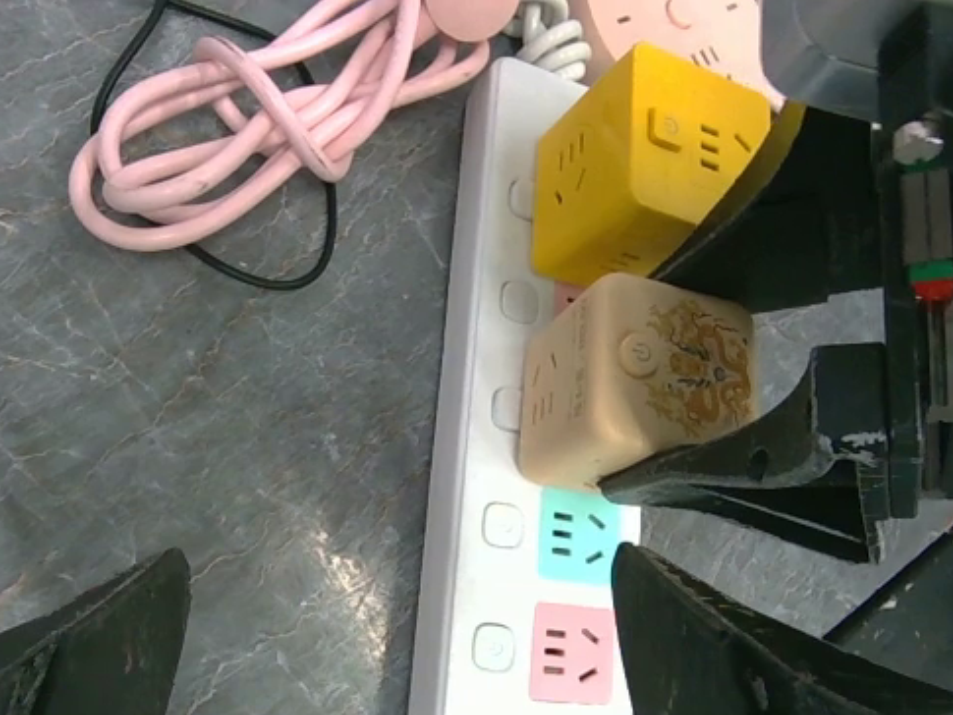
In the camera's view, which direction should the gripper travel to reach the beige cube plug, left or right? right
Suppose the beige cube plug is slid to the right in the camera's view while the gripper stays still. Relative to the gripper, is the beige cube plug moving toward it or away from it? away from it
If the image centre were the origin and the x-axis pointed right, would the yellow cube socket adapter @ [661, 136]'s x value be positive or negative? positive
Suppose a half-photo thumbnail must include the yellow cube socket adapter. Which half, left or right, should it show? right
